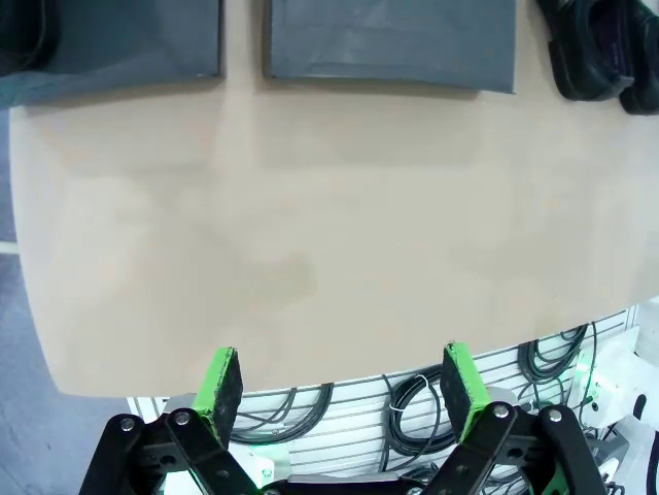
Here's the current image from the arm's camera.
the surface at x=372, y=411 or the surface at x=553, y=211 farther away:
The surface at x=372, y=411
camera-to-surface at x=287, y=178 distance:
32 cm
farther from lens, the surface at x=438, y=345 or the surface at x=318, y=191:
The surface at x=438, y=345
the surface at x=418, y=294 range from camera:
37 cm
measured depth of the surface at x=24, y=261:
29 cm
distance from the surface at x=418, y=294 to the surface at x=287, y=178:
17 cm
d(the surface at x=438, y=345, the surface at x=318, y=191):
21 cm
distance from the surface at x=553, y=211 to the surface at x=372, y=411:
40 cm
